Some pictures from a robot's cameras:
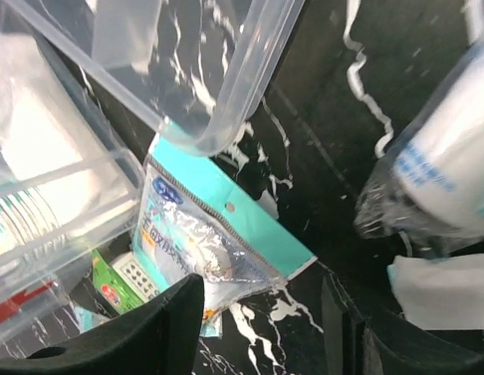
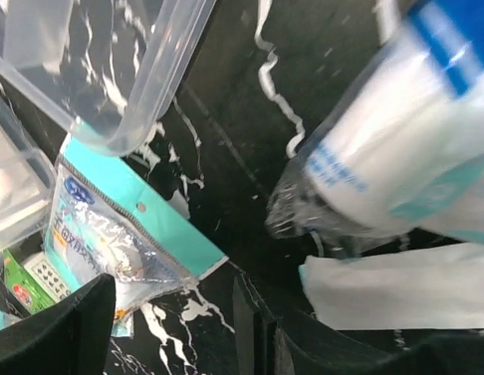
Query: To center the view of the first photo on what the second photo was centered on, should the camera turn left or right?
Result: Right.
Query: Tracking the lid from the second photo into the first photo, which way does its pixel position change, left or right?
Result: Right.
